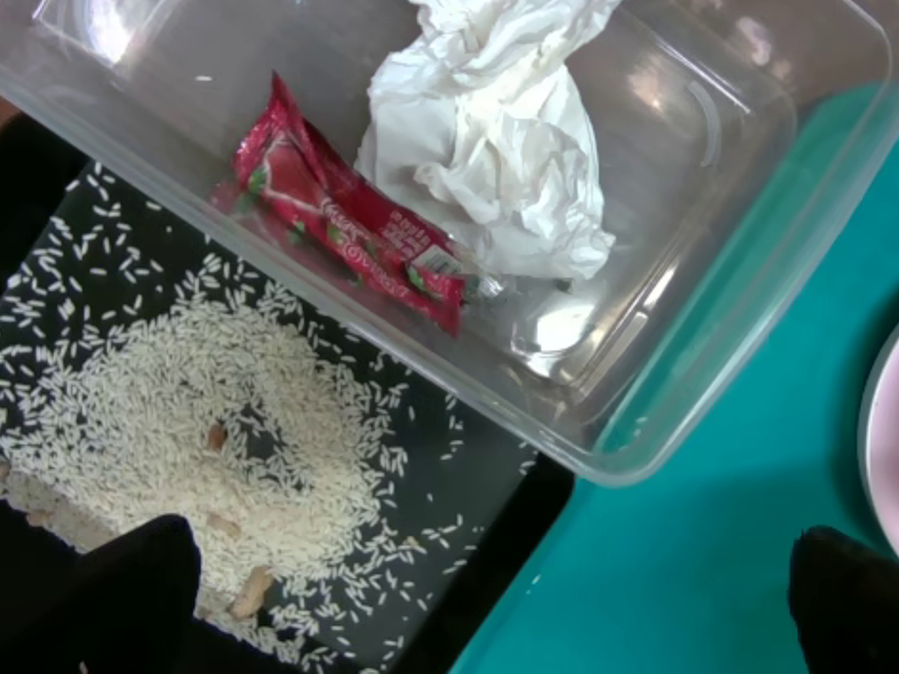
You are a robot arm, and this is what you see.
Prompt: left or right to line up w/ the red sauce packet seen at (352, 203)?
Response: Left

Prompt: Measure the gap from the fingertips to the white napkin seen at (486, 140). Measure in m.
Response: 0.19 m

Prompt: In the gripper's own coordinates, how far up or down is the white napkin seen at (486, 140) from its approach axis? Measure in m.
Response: 0.03 m up

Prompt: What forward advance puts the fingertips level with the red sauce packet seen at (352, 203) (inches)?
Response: 7 in

